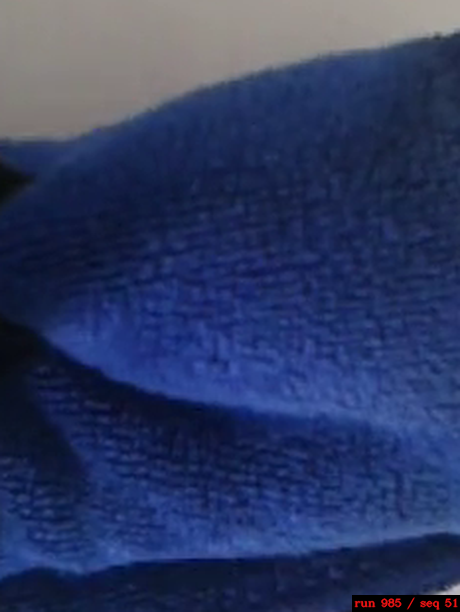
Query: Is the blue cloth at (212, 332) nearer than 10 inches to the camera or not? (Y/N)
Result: Y.
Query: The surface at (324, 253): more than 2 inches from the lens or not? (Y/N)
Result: Y.
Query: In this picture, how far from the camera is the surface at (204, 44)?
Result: 5.9 inches.
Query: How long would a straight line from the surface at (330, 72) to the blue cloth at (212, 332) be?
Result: 1.2 inches.
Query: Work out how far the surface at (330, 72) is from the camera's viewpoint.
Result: 4.1 inches.
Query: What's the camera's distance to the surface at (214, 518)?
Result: 4.9 inches.
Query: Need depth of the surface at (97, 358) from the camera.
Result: 4.3 inches.
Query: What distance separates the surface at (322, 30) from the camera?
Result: 6.0 inches.
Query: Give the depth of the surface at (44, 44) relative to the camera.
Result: 5.8 inches.
